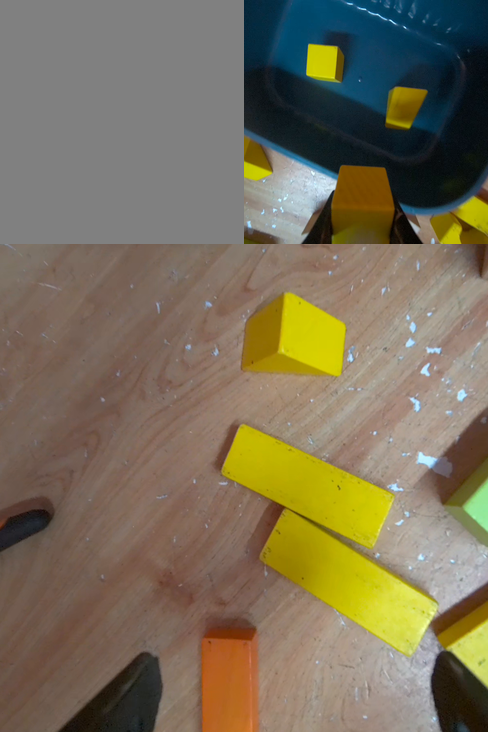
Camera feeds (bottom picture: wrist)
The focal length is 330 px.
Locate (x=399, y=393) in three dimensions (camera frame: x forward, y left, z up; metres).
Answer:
(0.170, -0.087, 0.049)

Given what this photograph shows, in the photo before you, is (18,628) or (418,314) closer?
(418,314)

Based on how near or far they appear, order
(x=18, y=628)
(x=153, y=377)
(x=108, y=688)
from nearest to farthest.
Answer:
(x=108, y=688), (x=153, y=377), (x=18, y=628)

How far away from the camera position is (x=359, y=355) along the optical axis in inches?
6.93

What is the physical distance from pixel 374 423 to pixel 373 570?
75 millimetres

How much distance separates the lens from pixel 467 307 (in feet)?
0.522

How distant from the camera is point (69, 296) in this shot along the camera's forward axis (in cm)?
23.0

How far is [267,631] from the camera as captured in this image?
190 mm

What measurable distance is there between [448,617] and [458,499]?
6.2 cm

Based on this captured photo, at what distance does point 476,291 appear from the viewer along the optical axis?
15.8 centimetres

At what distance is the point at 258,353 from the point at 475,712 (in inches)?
6.55

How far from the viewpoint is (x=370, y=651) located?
0.173 m

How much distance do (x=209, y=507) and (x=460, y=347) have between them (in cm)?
16.4

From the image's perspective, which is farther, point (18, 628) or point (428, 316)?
point (18, 628)

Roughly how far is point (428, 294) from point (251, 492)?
143 mm

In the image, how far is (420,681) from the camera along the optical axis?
165mm

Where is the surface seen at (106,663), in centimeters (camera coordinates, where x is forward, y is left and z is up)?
(21.8, 8.2, -10.1)

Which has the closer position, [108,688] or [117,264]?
[108,688]

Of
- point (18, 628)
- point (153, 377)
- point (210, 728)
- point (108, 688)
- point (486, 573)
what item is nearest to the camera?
point (108, 688)

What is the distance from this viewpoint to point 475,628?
14.5 centimetres

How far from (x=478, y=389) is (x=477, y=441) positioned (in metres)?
0.026

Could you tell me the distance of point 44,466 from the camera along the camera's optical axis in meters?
0.233

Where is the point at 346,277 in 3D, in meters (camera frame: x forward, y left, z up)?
(0.179, -0.060, 0.113)
